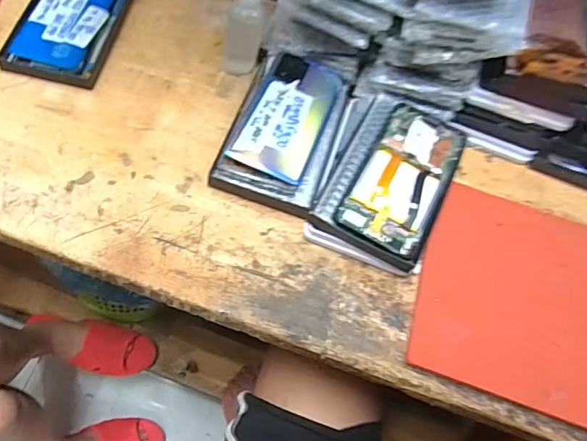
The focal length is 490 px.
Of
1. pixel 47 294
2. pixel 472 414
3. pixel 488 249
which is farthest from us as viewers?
pixel 47 294

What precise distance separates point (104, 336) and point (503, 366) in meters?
0.662

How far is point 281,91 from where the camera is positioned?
0.504m

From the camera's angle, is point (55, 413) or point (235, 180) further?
point (55, 413)

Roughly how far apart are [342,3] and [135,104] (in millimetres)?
210

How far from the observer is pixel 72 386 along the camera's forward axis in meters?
0.953

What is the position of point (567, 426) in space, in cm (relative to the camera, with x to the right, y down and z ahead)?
(20.8, 16.3, 41.4)

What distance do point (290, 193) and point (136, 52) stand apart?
0.235m

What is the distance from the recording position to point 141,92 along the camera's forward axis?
50.1cm

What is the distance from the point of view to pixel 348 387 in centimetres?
50.2

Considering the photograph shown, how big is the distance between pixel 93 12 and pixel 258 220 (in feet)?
0.951

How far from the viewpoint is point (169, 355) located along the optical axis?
2.959ft

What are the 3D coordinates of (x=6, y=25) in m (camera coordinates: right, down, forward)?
(-0.301, -0.203, 0.500)

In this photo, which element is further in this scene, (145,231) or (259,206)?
(259,206)

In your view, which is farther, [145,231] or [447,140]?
[447,140]

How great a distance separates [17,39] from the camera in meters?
0.478

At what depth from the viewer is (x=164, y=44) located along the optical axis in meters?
0.549

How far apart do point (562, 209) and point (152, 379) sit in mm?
776

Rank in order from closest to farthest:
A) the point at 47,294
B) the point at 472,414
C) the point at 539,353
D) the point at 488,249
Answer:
the point at 472,414 < the point at 539,353 < the point at 488,249 < the point at 47,294

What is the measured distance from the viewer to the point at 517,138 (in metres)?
0.555

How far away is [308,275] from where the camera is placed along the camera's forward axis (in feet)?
1.423

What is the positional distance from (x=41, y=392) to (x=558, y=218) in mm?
946

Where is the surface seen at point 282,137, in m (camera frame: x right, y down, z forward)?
(-0.014, -0.074, 0.475)
